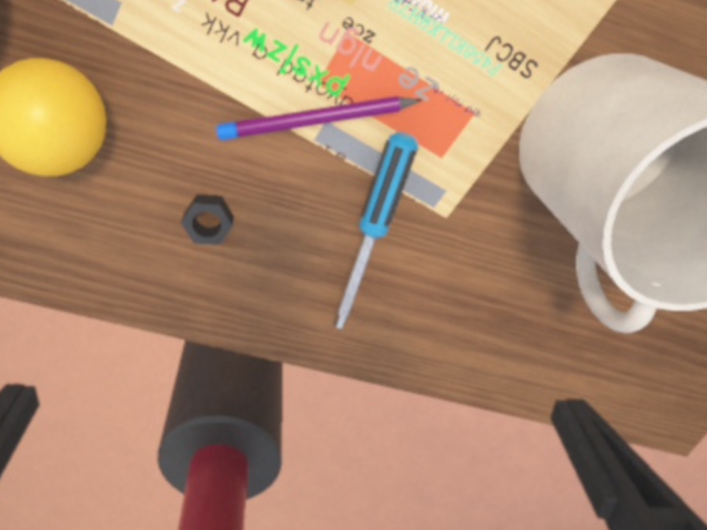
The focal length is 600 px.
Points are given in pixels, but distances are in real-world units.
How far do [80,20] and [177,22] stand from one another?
4.9 centimetres

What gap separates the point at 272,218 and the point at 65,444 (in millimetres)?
1520

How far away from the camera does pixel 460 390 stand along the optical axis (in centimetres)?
43.8

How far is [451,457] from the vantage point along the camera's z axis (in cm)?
172.5

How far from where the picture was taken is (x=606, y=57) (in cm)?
32.3

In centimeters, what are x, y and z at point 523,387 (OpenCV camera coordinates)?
(12.0, 8.7, 44.1)

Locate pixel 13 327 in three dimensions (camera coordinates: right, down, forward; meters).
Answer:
(-0.817, 0.152, 1.378)

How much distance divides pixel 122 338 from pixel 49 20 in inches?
48.99

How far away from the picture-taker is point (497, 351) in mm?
422

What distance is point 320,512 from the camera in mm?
1801

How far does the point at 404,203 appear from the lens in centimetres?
35.9

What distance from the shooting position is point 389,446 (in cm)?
168.4

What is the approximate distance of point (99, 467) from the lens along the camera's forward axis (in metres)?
1.634

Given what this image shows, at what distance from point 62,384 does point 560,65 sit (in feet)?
4.884
